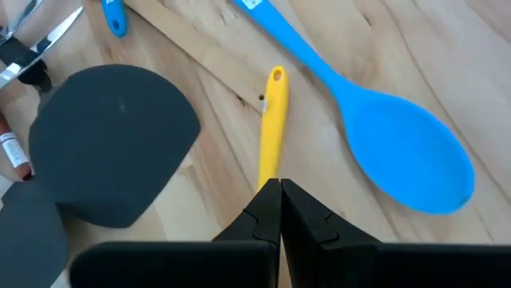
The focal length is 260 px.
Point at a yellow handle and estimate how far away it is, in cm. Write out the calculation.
Location: (275, 99)
Edges: (261, 128), (283, 130)
Apparent size = sqrt((283 - 261)^2 + (130 - 128)^2) = 22 px
Physical size ≈ 1.6 cm
Depth = focal length * physical size / apparent size = 260 * 1.6 / 22 = 18.9 cm
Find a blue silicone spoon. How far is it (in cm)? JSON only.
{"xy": [114, 18], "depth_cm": 23.2}
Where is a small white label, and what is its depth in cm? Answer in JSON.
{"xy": [13, 149], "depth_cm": 23.3}
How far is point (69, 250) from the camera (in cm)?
17.8
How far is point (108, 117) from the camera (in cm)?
20.3
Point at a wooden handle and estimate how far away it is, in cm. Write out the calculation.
Location: (224, 66)
Edges: (192, 57), (209, 36)
Apparent size = sqrt((209 - 192)^2 + (57 - 36)^2) = 27 px
Physical size ≈ 2.4 cm
Depth = focal length * physical size / apparent size = 260 * 2.4 / 27 = 23.1 cm
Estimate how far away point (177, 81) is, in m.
0.23
